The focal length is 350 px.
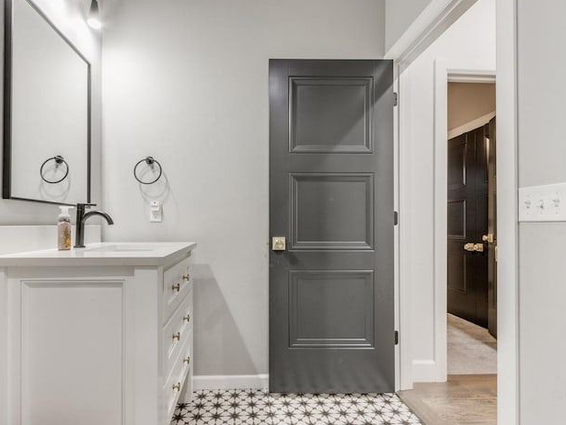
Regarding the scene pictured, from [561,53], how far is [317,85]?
1.33 metres

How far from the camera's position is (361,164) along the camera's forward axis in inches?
84.9

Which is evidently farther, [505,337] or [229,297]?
[229,297]

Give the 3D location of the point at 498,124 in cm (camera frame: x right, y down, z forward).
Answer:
(79, -32, 128)

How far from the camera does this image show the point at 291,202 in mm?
2155

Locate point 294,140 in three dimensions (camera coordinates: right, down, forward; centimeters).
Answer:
(7, -45, 215)

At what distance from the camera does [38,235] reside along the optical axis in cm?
159

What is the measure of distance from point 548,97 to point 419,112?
4.32 ft

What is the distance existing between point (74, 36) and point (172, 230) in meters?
1.22

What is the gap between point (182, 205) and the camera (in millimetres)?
2240

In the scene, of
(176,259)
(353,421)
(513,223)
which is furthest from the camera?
(353,421)

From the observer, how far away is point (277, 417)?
193cm

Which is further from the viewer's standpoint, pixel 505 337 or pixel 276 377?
pixel 276 377

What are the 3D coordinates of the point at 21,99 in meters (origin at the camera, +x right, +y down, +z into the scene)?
(-1.15, -0.49, 1.52)

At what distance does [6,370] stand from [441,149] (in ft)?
8.29

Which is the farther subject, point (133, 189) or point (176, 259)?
point (133, 189)

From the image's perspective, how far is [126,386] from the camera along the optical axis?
1.29 metres

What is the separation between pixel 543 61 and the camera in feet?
3.54

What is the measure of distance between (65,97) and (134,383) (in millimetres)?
1473

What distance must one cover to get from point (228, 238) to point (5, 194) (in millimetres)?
1174

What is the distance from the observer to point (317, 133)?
2.16 meters

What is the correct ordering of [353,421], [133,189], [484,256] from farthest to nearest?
[484,256]
[133,189]
[353,421]

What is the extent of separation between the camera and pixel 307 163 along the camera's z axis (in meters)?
2.15
